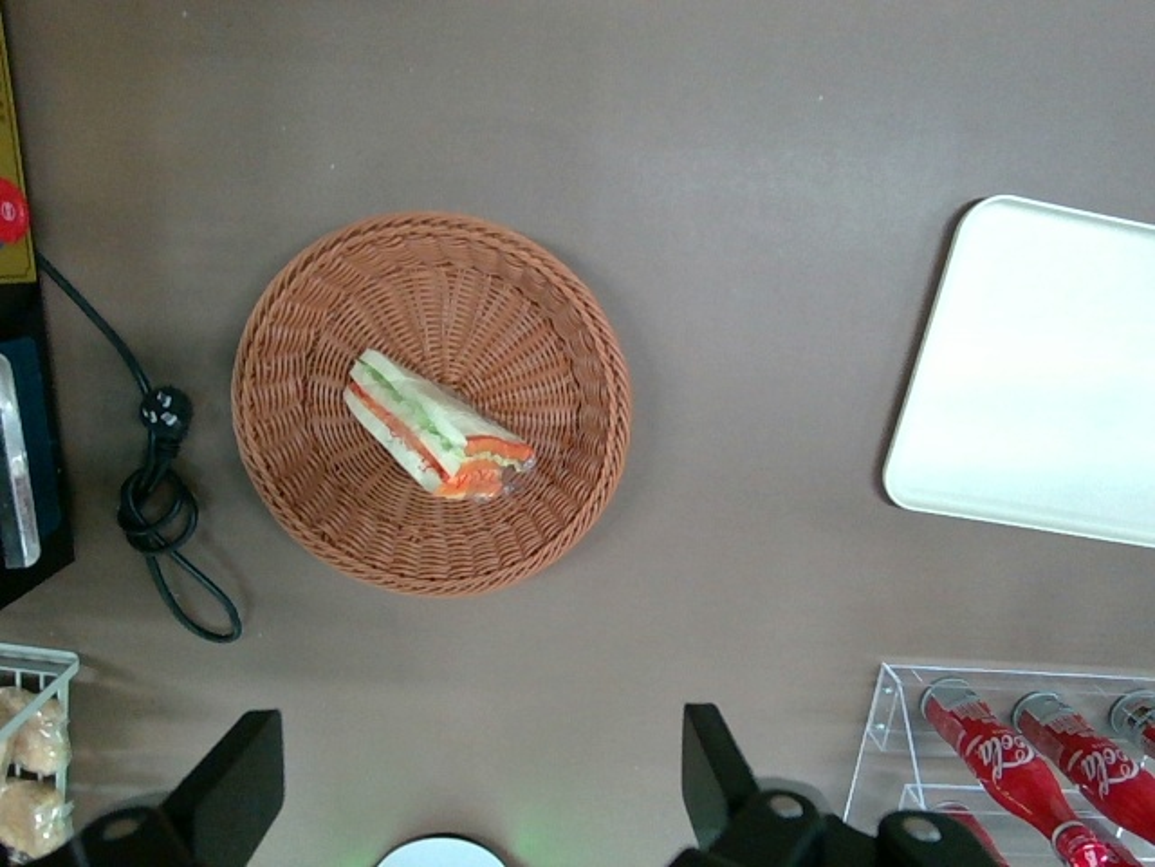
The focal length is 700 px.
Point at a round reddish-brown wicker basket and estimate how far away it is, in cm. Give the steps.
Position in the image: (291, 362)
Edges: (231, 404), (630, 404)
Apparent size = 630 - 231 = 399 px
Real size: about 29.2 cm
Depth = focal length * real size / apparent size = 700 * 29.2 / 399 = 51.2 cm
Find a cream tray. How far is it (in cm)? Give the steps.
Position in the image: (1067, 362)
Edges: (1015, 525), (1065, 209)
Apparent size = sqrt((1065 - 1015)^2 + (525 - 209)^2) = 320 px
Real size: about 27.0 cm
Depth = focal length * real size / apparent size = 700 * 27.0 / 320 = 59.1 cm
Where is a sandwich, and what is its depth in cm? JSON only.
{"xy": [439, 430], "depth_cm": 46.2}
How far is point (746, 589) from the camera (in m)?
0.64
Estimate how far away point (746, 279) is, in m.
0.56
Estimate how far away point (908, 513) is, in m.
0.62
